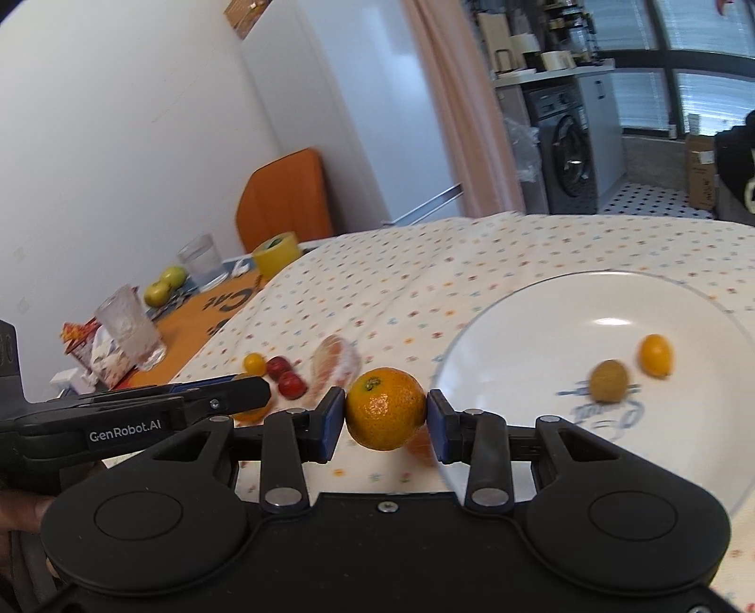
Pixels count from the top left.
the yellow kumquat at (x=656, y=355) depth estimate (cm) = 16.8
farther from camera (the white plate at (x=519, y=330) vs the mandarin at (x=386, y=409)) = white plate
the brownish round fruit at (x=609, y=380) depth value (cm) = 17.1
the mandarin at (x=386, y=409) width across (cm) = 2.9
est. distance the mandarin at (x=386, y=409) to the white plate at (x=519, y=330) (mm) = 146
